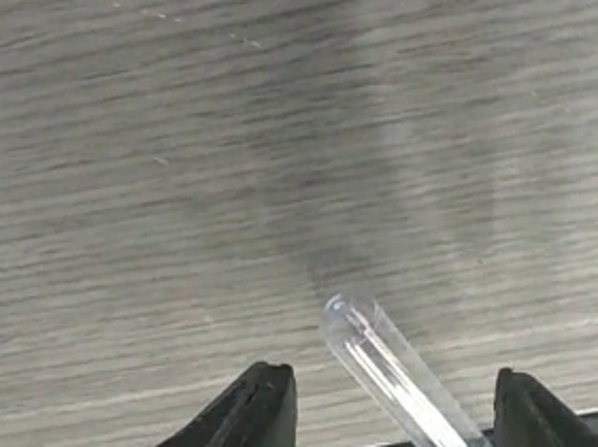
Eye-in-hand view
> Range to the surface at (528, 216)?
(A) 7 centimeters (B) 15 centimeters (C) 4 centimeters (D) 29 centimeters
B
> please estimate depth for the surface at (313, 343)
(A) 17 centimeters (B) 8 centimeters
A
> What's the range from the camera to the surface at (328, 267)?
(A) 49 centimeters (B) 27 centimeters (C) 16 centimeters
C
> how far between the surface at (313, 343) and the surface at (328, 267)
No need to be exact.
2 centimeters
> Which of the surface at (105, 373) and the surface at (330, 192) is at the front, depth-wise?
(A) the surface at (330, 192) (B) the surface at (105, 373)
A
